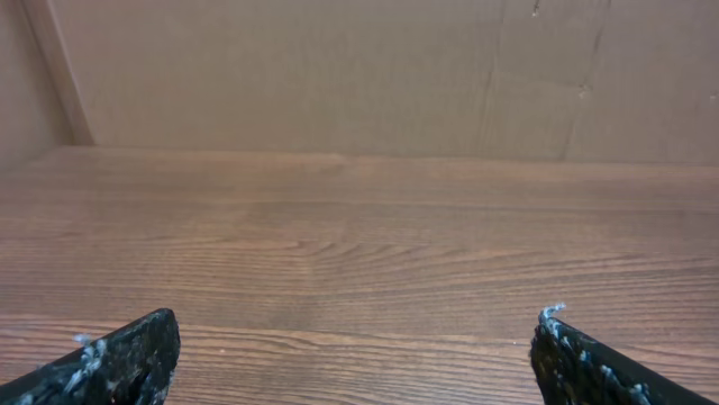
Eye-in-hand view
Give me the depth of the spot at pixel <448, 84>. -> 567 mm
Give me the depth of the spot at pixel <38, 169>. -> 571 mm
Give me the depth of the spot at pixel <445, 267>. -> 374 mm
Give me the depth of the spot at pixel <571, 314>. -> 320 mm
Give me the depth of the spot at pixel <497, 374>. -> 271 mm
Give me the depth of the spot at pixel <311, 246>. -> 402 mm
